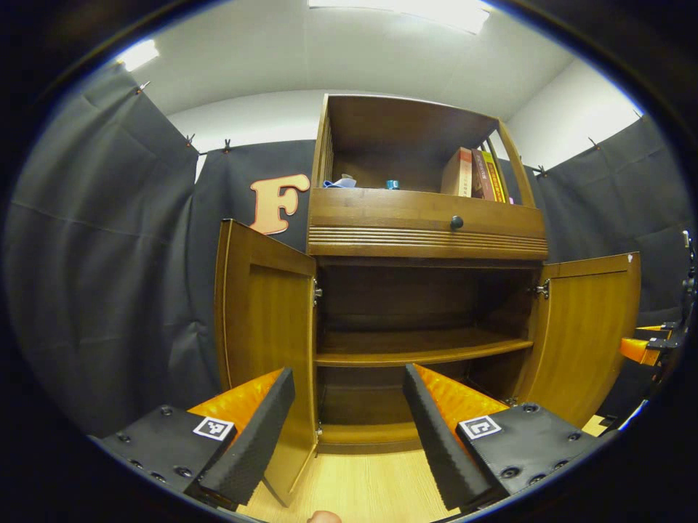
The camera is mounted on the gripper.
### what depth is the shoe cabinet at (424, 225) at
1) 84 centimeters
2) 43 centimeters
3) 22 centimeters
2

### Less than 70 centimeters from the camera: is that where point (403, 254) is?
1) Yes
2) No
1

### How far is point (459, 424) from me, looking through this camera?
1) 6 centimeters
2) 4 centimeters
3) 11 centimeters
1

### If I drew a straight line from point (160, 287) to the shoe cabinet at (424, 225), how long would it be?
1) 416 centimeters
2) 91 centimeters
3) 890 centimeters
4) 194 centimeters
2

